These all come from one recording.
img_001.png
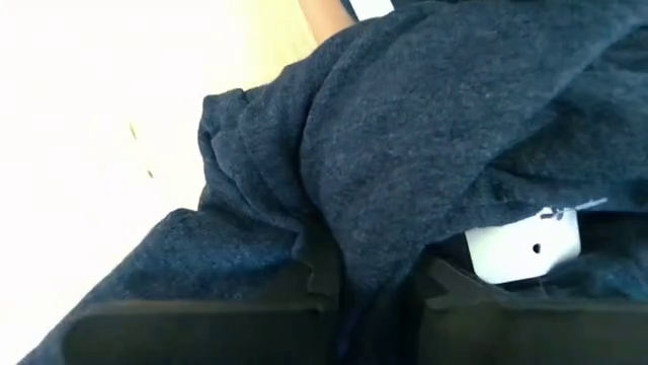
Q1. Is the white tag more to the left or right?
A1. right

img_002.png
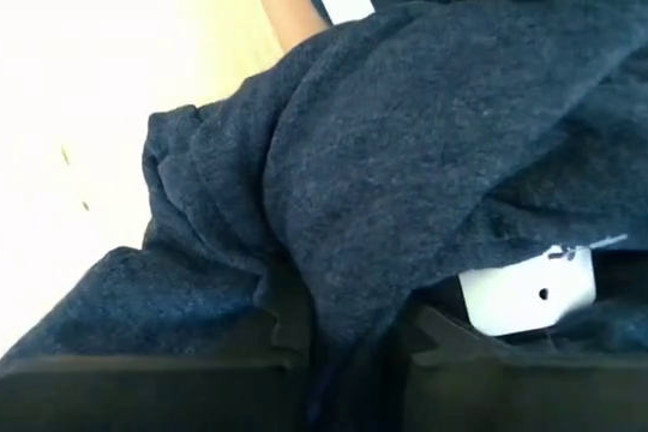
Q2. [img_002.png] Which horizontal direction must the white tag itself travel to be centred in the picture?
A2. left

